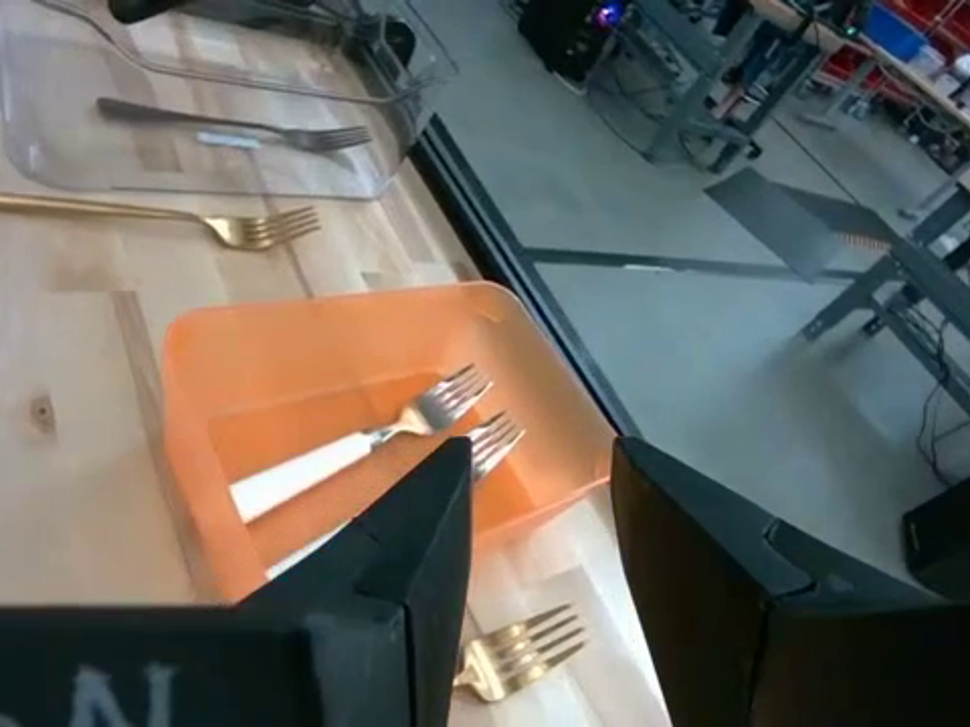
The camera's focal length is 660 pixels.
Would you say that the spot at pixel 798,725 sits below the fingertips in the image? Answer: yes
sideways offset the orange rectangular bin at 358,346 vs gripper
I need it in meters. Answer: 0.08 to the left
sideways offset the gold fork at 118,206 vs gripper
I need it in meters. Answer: 0.22 to the left
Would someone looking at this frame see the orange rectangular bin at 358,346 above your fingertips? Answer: yes
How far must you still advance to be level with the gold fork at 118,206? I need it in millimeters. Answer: 264
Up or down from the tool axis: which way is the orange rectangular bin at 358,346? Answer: down
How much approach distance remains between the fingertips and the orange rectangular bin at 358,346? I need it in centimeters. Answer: 22
